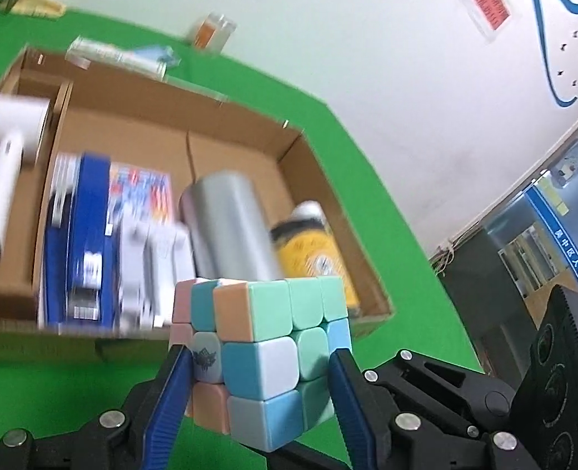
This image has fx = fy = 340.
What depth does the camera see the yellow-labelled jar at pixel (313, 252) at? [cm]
34.5 cm
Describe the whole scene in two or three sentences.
A black gripper holds a pastel puzzle cube in front of a brown box on a green surface. The box has compartments holding a grey cylinder, a bottle with a yellow label, and some blue and white items. A white surface and part of a darker area can be seen beyond the green one.
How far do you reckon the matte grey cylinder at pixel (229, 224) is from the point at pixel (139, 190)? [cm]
10.1 cm
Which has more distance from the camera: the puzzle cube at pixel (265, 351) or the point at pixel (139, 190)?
the point at pixel (139, 190)
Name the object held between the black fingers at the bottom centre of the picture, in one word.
Cube
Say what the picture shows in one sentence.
The picture shows a black gripper holding a pastel-coloured puzzle cube near an open, divided brown box of assorted items on a green surface.
